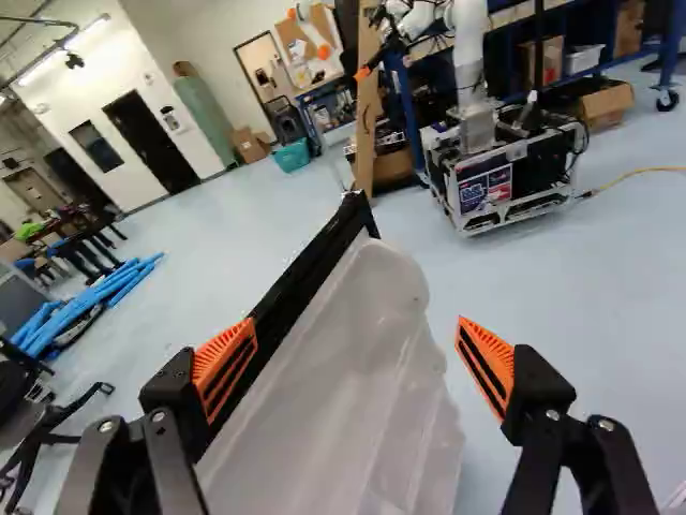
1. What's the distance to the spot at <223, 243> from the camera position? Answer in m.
That's 2.7 meters.
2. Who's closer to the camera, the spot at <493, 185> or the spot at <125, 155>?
Closer: the spot at <493, 185>
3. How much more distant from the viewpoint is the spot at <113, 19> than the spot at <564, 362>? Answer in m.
Something like 3.3 meters.
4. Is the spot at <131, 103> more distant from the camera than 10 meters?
Nope.
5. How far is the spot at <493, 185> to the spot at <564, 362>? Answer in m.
Just about 0.8 meters.
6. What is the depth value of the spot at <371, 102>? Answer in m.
Estimated at 1.8 meters.
